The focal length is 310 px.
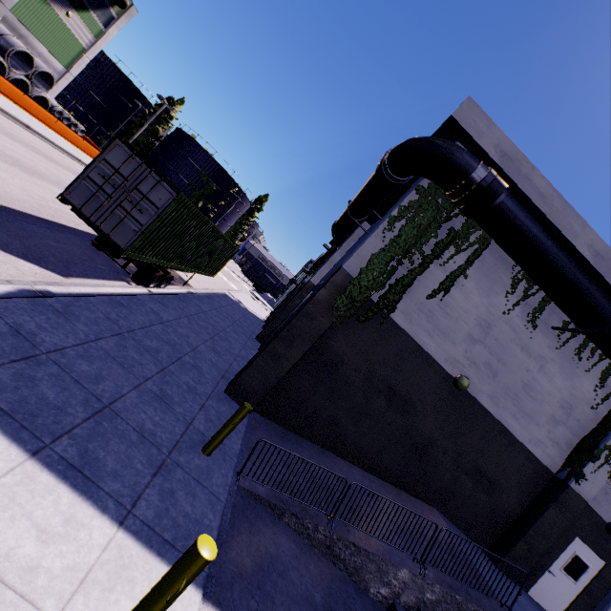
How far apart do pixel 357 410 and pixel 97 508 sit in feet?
24.1

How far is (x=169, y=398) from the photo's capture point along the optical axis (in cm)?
636

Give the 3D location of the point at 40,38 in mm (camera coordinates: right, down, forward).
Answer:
(-24837, -25016, 28641)

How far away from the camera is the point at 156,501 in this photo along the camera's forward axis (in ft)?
13.5

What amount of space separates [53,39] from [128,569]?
147ft

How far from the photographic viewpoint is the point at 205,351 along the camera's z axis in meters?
10.3

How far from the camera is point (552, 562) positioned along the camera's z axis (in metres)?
9.98

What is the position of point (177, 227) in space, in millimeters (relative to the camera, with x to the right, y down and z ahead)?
(-4170, -2527, 9922)

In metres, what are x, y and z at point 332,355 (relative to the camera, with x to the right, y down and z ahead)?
(0.84, 1.54, 9.41)

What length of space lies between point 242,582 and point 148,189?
348 inches

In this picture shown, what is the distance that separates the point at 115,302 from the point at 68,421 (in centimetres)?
474

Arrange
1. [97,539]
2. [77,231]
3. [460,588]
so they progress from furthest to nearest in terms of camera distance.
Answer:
[77,231] → [460,588] → [97,539]

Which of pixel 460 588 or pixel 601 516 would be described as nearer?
pixel 460 588

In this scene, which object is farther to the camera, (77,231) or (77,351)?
(77,231)

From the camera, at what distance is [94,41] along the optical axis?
106 feet

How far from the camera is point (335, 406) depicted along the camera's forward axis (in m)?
9.49

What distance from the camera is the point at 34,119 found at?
23.4m

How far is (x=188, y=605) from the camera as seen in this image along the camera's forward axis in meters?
3.35

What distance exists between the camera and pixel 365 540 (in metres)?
6.30

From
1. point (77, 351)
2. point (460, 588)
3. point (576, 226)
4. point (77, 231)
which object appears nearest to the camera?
point (77, 351)

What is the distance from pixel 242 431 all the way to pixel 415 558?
464cm

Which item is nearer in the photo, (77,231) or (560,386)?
(560,386)

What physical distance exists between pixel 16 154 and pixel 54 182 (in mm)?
1574
